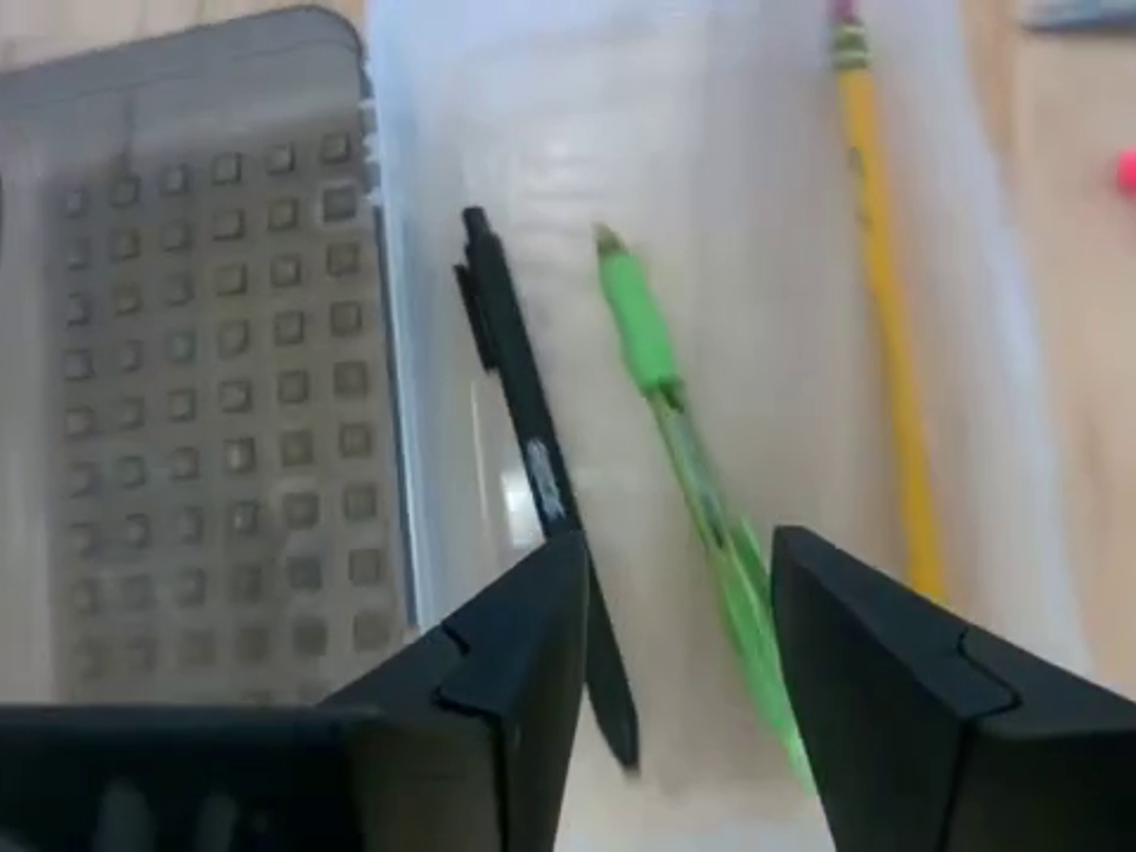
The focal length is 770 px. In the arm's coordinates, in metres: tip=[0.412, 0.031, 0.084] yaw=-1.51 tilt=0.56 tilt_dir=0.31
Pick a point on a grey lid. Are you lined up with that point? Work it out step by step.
Grey lid: pixel (183, 332)
Where the gripper would land: (707, 574)
Offset right in the picture ≈ -0.147 m
Offset up in the picture ≈ 0.068 m
Picture right, in the arm's axes = (cos(yaw), sin(yaw)) = (cos(-1.51), sin(-1.51)) = (0.061, -0.998)
Picture up, in the arm's axes = (-sin(yaw), cos(yaw)) = (0.998, 0.061)
Move = offset right * picture right + offset up * picture up = -0.147 * (0.061, -0.998) + 0.068 * (0.998, 0.061) = (0.059, 0.151) m
New position = tip + move = (0.412, 0.031) + (0.059, 0.151) = (0.471, 0.182) m
Length of the move = sqrt(0.059^2 + 0.151^2) = 0.162 m
Lined up (within 0.02 m)? 0.162 >= 0.02, so no
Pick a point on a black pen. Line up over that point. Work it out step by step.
Black pen: pixel (538, 462)
Where the gripper would land: (707, 574)
Offset right in the picture ≈ -0.040 m
Offset up in the picture ≈ 0.028 m
Picture right, in the arm's axes = (cos(yaw), sin(yaw)) = (cos(-1.51), sin(-1.51)) = (0.061, -0.998)
Picture up, in the arm's axes = (-sin(yaw), cos(yaw)) = (0.998, 0.061)
Move = offset right * picture right + offset up * picture up = -0.040 * (0.061, -0.998) + 0.028 * (0.998, 0.061) = (0.026, 0.042) m
New position = tip + move = (0.412, 0.031) + (0.026, 0.042) = (0.438, 0.073) m
Length of the move = sqrt(0.026^2 + 0.042^2) = 0.049 m
Lined up before the move (within 0.02 m)? 0.049 >= 0.02, so no
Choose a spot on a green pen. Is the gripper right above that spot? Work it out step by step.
Green pen: pixel (678, 462)
Where the gripper would land: (707, 574)
Offset right in the picture ≈ -0.006 m
Offset up in the picture ≈ 0.026 m
Picture right, in the arm's axes = (cos(yaw), sin(yaw)) = (cos(-1.51), sin(-1.51)) = (0.061, -0.998)
Picture up, in the arm's axes = (-sin(yaw), cos(yaw)) = (0.998, 0.061)
Move = offset right * picture right + offset up * picture up = -0.006 * (0.061, -0.998) + 0.026 * (0.998, 0.061) = (0.026, 0.008) m
New position = tip + move = (0.412, 0.031) + (0.026, 0.008) = (0.438, 0.039) m
Length of the move = sqrt(0.026^2 + 0.008^2) = 0.027 m
Lined up (within 0.02 m)? 0.027 >= 0.02, so no
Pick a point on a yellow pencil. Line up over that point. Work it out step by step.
Yellow pencil: pixel (879, 282)
Where the gripper would land: (707, 574)
Offset right in the picture ≈ 0.043 m
Offset up in the picture ≈ 0.070 m
Picture right, in the arm's axes = (cos(yaw), sin(yaw)) = (cos(-1.51), sin(-1.51)) = (0.061, -0.998)
Picture up, in the arm's axes = (-sin(yaw), cos(yaw)) = (0.998, 0.061)
Move = offset right * picture right + offset up * picture up = 0.043 * (0.061, -0.998) + 0.070 * (0.998, 0.061) = (0.072, -0.039) m
New position = tip + move = (0.412, 0.031) + (0.072, -0.039) = (0.484, -0.008) m
Length of the move = sqrt(0.072^2 + (-0.039)^2) = 0.082 m
Lined up before the move (within 0.02 m)? 0.082 >= 0.02, so no
